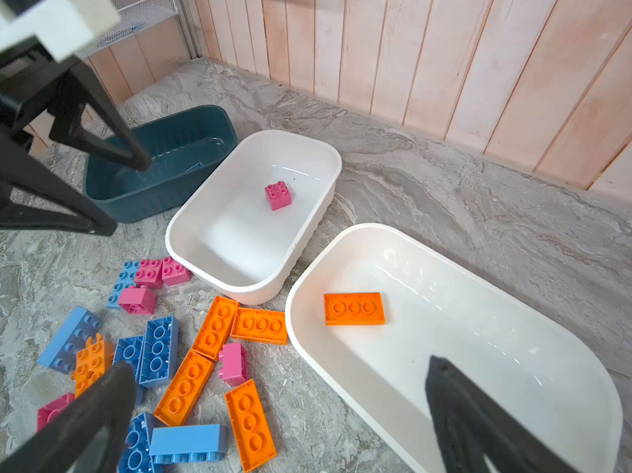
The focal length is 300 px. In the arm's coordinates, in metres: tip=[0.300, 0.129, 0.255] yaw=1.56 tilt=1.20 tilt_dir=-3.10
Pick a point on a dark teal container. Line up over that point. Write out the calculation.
Dark teal container: pixel (167, 194)
Spot straight below the gripper: (309, 450)
Error right in the image ≈ -0.190 m
Error up in the image ≈ 0.291 m
Image right, in the arm's axes = (cos(yaw), sin(yaw)) = (cos(1.56), sin(1.56)) = (0.011, 1.000)
Image up, in the arm's axes = (-sin(yaw), cos(yaw)) = (-1.000, 0.011)
Move = error right × image right + error up × image up = -0.190 × (0.011, 1.000) + 0.291 × (-1.000, 0.011) = (-0.293, -0.187) m
New position = tip + move = (0.300, 0.129) + (-0.293, -0.187) = (0.007, -0.058) m
Distance to move = √((-0.293)² + (-0.187)²) = 0.348 m
Already lined up (within 0.02 m)? 0.348 ≥ 0.02, so no
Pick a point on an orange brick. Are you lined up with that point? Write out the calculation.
Orange brick: pixel (354, 308)
Spot straight below the gripper: (309, 450)
Error right in the image ≈ 0.060 m
Error up in the image ≈ 0.118 m
Image right, in the arm's axes = (cos(yaw), sin(yaw)) = (cos(1.56), sin(1.56)) = (0.011, 1.000)
Image up, in the arm's axes = (-sin(yaw), cos(yaw)) = (-1.000, 0.011)
Move = error right × image right + error up × image up = 0.060 × (0.011, 1.000) + 0.118 × (-1.000, 0.011) = (-0.117, 0.061) m
New position = tip + move = (0.300, 0.129) + (-0.117, 0.061) = (0.183, 0.190) m
Distance to move = √((-0.117)² + 0.061²) = 0.132 m
Lined up (within 0.02 m)? 0.132 ≥ 0.02, so no
